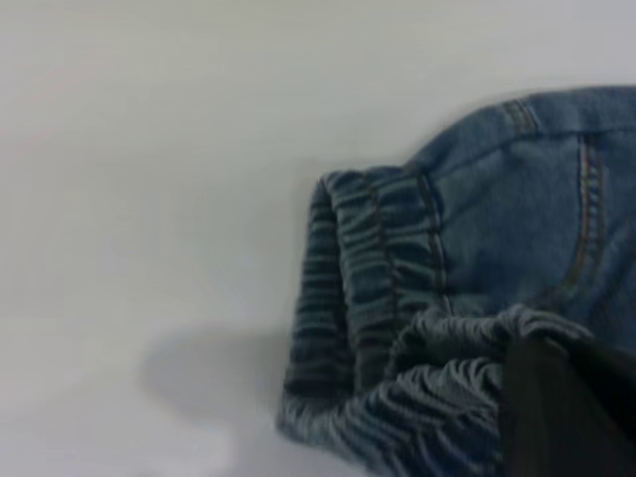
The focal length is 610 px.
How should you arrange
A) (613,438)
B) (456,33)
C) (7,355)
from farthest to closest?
1. (456,33)
2. (7,355)
3. (613,438)

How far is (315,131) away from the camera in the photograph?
0.368 m

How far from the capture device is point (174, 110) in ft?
1.176

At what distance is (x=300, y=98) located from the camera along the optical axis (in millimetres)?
375

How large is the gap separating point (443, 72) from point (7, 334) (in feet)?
0.972

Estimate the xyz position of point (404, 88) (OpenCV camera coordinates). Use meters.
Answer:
(0.051, -0.100, 0.388)

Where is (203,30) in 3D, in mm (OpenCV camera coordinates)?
(-76, -134, 383)

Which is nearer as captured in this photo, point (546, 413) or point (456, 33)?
point (546, 413)

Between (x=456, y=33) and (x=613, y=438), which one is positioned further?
(x=456, y=33)

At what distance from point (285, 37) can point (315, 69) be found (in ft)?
0.096

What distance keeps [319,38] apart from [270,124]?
0.074 m

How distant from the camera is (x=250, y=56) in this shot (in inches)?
14.99

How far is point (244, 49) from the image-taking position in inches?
15.04

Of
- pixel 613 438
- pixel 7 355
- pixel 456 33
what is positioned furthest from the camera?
pixel 456 33

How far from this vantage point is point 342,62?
0.390m

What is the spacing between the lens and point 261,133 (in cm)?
36.2

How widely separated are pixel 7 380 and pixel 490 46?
34.9 centimetres

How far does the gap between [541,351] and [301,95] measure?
0.943 feet

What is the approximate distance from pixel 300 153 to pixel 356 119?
43 mm

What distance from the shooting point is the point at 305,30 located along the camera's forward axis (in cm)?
39.5

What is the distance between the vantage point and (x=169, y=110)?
35.8 centimetres

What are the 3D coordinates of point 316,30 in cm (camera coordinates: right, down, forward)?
(-0.5, -13.9, 39.6)

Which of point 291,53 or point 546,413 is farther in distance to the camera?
point 291,53
